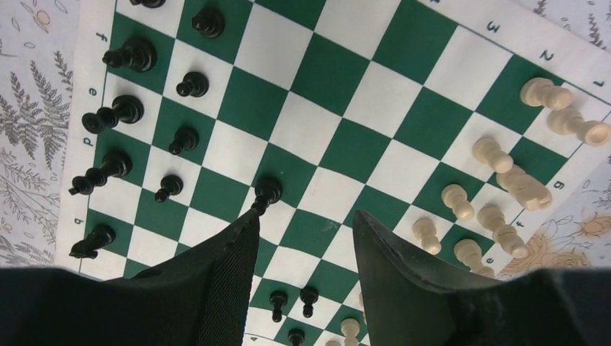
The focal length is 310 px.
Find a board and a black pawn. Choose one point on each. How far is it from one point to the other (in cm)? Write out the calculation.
Board: pixel (359, 148), depth ~ 20.7 cm
Black pawn: pixel (266, 193), depth ~ 21.4 cm
Offset in the image plane ~ 7.0 cm
Depth offset = 21.4 - 20.7 = 0.7 cm
Total distance = sqrt(offset in the image plane**2 + depth offset**2) = sqrt(7.0**2 + 0.7**2) = 7.0 cm
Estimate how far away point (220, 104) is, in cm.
20.0
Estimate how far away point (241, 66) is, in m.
0.189
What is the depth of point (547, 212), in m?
0.220
